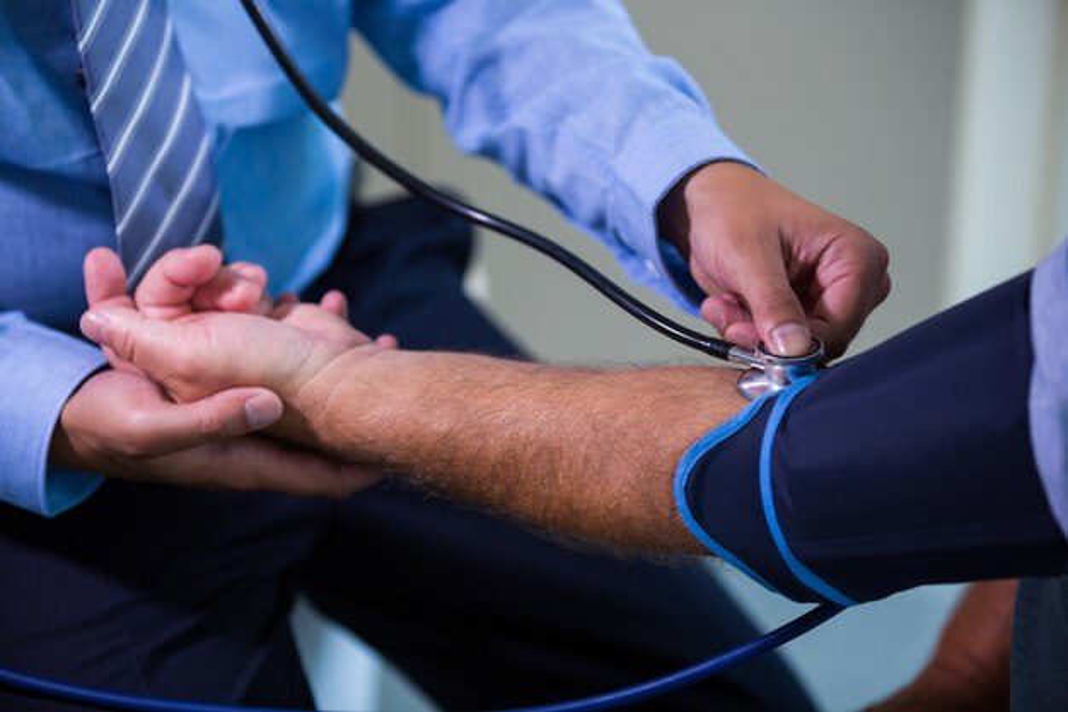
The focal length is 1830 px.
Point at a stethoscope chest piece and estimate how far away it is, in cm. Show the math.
Location: (777, 369)
Endpoints: (739, 383), (823, 354)
Span in pixels = √((823 − 739)² + (383 − 354)²) = 89 px
Physical span ≈ 4.8 cm
Depth = focal length × physical span / span in pixels = 1830 × 4.8 / 89 = 98.7 cm
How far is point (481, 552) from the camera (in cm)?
137.2
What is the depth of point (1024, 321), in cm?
84.9
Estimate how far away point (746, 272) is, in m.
1.06
